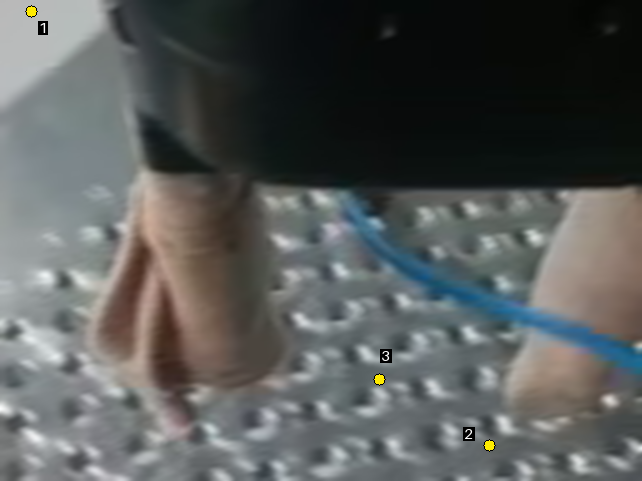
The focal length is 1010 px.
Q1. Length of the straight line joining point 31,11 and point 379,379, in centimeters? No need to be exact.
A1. 19

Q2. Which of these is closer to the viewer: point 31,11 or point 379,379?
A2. point 379,379

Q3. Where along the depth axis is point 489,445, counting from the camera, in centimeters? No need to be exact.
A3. 25

